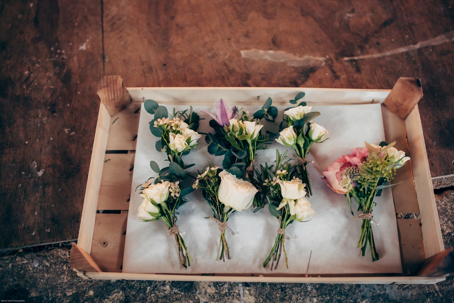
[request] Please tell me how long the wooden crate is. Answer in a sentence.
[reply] In the real world, the longest dimension of the wooden crate is about 49.7 cm.
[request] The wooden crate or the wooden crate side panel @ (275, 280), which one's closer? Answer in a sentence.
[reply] Of the wooden crate side panel @ (275, 280) and the wooden crate, the camera is closer to the wooden crate side panel.
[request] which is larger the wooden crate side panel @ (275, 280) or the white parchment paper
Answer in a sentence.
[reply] Of the wooden crate side panel @ (275, 280) and the white parchment paper, the object with the longer maximum extent is the wooden crate side panel.
